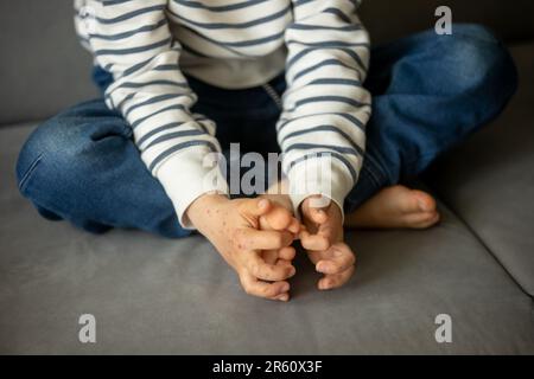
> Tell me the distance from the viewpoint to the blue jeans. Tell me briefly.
Maybe 1.098 m.
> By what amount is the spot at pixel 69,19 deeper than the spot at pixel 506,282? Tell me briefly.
0.262 m behind.
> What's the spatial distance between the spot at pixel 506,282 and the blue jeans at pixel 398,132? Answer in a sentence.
I'd say 0.209 m.
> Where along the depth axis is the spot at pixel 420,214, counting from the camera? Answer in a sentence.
The spot at pixel 420,214 sits about 1.057 m away.
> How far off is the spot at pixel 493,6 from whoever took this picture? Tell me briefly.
Somewhere near 1.389 m.
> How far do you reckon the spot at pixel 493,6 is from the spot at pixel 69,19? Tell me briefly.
Roughly 0.566 m in a straight line.
